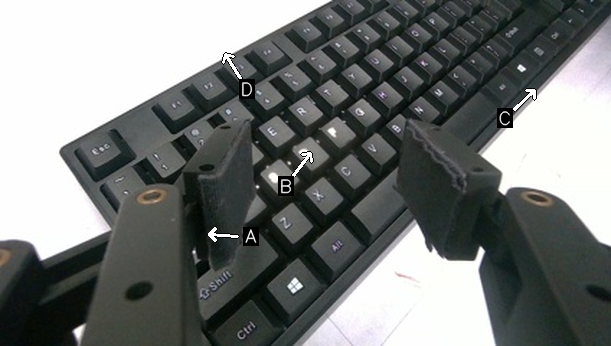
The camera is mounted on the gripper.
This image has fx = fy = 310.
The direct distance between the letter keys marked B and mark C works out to 0.154 m.
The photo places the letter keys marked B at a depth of 0.146 m.
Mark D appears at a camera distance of 0.193 m.
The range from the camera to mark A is 0.082 m.
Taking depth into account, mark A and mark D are 0.144 m apart.
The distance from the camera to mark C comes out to 0.193 m.
